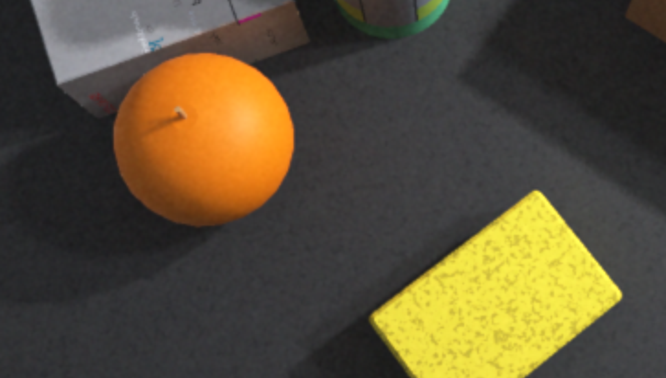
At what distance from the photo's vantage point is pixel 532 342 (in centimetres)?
42.0

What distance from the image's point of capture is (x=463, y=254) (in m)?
0.43

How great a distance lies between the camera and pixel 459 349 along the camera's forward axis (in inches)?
16.67

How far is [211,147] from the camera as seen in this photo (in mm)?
419

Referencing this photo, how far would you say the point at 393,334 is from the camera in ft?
1.41

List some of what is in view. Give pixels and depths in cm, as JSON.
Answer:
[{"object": "sponge", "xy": [494, 311], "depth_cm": 42.5}]
